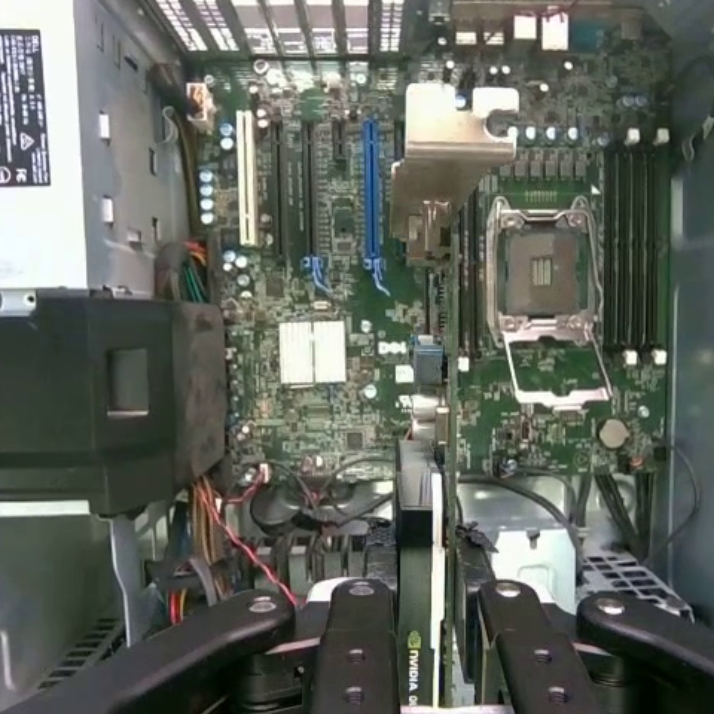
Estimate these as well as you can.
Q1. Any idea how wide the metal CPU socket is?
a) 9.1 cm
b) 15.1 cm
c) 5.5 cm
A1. c

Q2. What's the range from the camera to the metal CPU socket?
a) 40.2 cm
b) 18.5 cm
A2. a

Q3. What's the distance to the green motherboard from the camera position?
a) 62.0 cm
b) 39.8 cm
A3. b

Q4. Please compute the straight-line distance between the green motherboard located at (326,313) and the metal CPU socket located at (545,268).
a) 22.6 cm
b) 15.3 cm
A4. b

